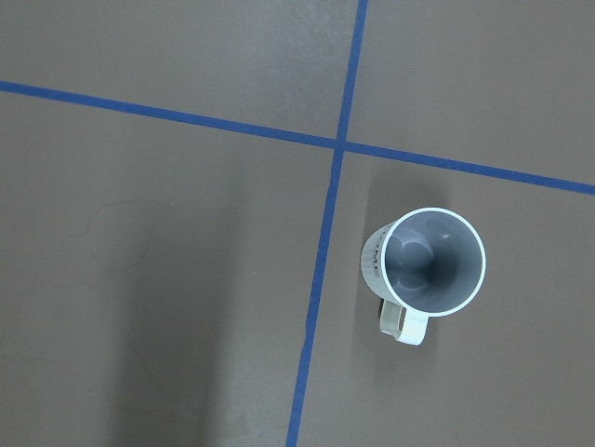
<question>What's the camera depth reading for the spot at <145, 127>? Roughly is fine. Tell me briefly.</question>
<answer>Roughly 42 cm from the viewpoint.</answer>
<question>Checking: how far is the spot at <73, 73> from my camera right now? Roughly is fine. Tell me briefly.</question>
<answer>The spot at <73, 73> sits about 43 cm away.</answer>
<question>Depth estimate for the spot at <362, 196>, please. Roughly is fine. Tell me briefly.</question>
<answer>I'd estimate 43 cm.</answer>
